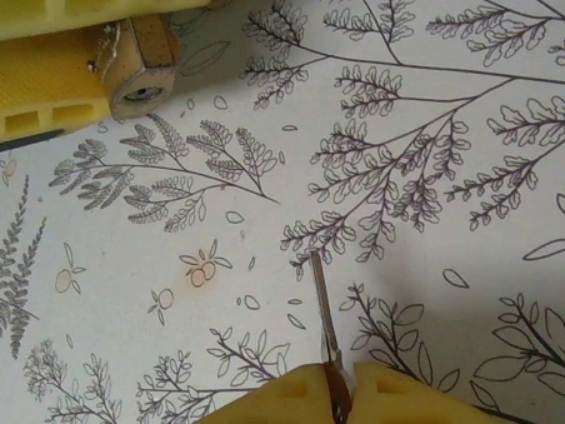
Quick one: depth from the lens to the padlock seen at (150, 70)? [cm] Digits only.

11.7

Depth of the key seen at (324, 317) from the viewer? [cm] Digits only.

10.3

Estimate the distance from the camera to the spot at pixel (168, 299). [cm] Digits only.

13.7

